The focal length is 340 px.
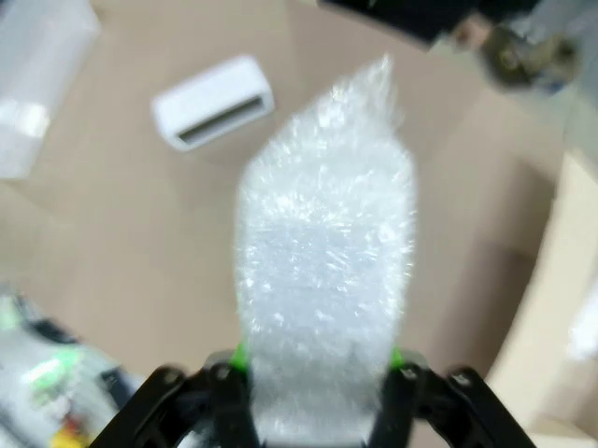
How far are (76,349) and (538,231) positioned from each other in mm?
861

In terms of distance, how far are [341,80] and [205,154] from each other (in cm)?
20.7

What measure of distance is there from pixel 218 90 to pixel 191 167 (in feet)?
0.38

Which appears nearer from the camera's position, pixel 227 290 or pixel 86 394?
pixel 227 290

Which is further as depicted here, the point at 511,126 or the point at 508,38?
the point at 508,38

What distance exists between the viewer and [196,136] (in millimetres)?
394

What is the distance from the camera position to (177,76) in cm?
42.4

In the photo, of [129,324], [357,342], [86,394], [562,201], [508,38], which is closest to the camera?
[357,342]

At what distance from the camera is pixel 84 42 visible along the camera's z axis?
40.3 cm

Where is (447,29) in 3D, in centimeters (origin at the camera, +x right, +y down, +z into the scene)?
(27.8, -38.0, 51.5)

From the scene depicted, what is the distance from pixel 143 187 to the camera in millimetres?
422

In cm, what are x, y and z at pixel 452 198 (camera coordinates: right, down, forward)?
(20.7, -4.5, 42.5)

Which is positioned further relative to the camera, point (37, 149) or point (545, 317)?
point (37, 149)

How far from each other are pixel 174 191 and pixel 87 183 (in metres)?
0.14

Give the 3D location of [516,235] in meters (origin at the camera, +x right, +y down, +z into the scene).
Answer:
(0.316, 0.006, 0.425)

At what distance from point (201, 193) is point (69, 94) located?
0.970 ft

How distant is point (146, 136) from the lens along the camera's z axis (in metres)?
0.42

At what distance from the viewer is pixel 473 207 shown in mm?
425

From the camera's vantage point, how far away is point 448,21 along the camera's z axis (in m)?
0.48

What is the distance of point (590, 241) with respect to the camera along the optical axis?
12.32 inches

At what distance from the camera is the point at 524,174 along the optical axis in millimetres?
427

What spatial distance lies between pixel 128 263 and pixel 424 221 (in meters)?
0.40

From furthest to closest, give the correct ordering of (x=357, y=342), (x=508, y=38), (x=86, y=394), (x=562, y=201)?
1. (x=508, y=38)
2. (x=86, y=394)
3. (x=562, y=201)
4. (x=357, y=342)
